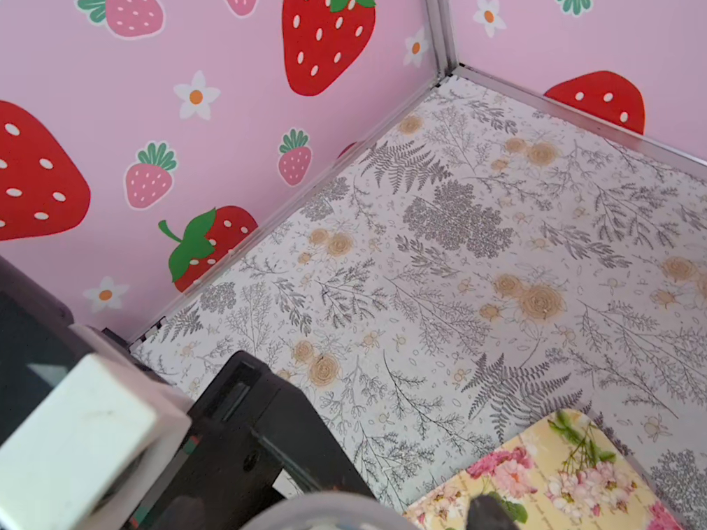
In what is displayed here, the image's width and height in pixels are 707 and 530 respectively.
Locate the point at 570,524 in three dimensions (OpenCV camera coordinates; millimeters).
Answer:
(190, 213, 424)

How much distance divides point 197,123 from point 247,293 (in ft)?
0.785

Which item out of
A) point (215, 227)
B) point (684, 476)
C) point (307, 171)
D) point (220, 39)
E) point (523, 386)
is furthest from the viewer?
point (307, 171)

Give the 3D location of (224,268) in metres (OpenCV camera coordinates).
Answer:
(-0.214, 0.005, 0.766)

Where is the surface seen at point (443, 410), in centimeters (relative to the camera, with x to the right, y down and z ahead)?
(9.6, 14.8, 51.8)

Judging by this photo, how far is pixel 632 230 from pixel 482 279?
17.7cm

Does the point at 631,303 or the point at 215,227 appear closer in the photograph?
the point at 631,303

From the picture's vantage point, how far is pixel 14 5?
1.556 ft

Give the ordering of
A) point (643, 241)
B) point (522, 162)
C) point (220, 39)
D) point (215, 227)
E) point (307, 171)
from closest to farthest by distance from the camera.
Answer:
point (643, 241)
point (220, 39)
point (522, 162)
point (215, 227)
point (307, 171)

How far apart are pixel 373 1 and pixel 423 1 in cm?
10.6

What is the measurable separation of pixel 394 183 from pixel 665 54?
14.12 inches

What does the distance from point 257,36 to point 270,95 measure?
8.2 centimetres

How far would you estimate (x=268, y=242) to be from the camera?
0.741m

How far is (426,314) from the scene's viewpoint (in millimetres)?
588

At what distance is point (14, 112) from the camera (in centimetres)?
52.2

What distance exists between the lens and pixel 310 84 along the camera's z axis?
74.0 cm

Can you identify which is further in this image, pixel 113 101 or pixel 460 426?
pixel 113 101

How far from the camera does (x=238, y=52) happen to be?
64.3 cm

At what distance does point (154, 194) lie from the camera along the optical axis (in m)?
0.674

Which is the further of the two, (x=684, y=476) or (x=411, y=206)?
(x=411, y=206)

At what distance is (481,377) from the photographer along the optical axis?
52.4cm

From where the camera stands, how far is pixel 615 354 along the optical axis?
0.496m

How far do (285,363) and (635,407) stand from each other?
387 mm
